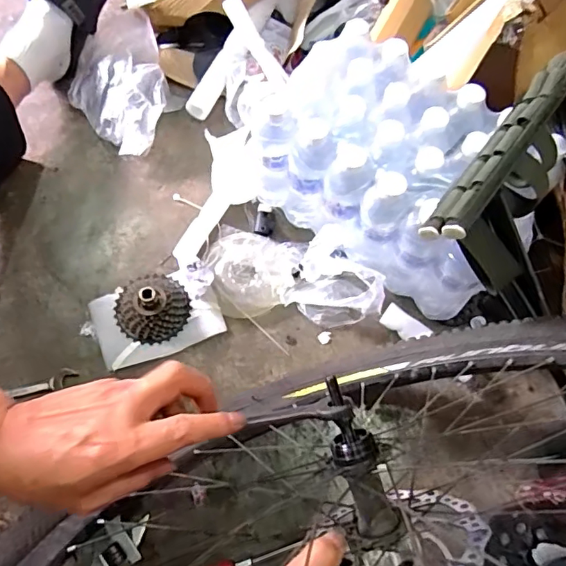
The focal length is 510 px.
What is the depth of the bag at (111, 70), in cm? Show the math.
Endpoints: (120, 9), (120, 155)
Physical span ≈ 24.7 cm
Apparent span = 155 − 9 = 146 px
Distance from the camera = focal length × physical span ÷ apparent span = 510 × 24.7 ÷ 146 = 86.3 cm
